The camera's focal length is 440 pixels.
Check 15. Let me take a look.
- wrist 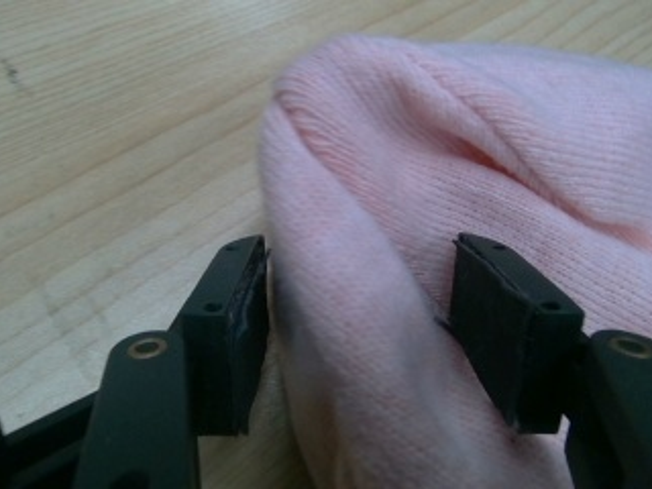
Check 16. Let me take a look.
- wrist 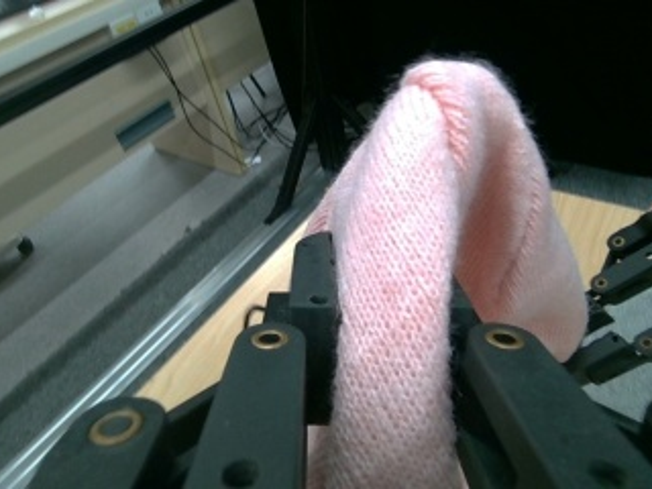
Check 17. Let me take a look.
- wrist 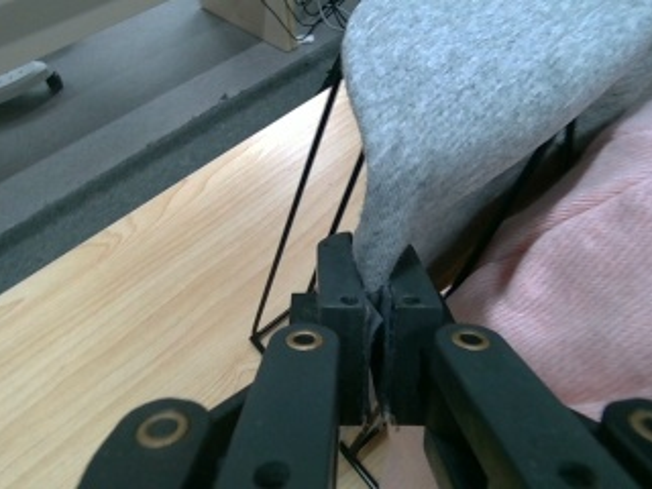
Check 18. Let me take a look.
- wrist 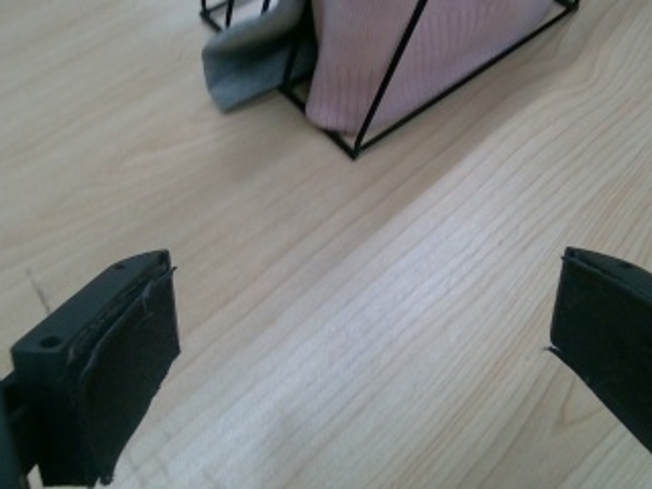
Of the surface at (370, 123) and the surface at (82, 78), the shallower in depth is the surface at (370, 123).
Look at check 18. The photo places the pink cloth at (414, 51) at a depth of 21.2 cm.
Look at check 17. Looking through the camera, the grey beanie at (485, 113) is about 8.4 cm away.
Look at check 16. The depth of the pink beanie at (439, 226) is 8.3 cm.
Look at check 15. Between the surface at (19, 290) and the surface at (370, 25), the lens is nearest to the surface at (19, 290).
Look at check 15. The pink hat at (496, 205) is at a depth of 11.6 cm.
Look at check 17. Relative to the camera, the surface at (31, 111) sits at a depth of 144.9 cm.
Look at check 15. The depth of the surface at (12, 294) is 10.8 cm.
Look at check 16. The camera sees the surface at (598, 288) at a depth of 21.8 cm.
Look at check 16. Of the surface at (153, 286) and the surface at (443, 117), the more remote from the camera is the surface at (153, 286).
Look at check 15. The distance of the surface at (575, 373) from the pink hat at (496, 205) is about 5.4 cm.
